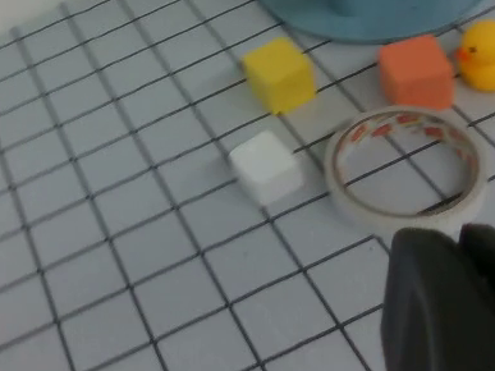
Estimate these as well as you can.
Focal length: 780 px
The width of the white foam cube at (267, 168) is 37 mm.
The distance from the camera to the white foam cube at (267, 168) is 474 mm.
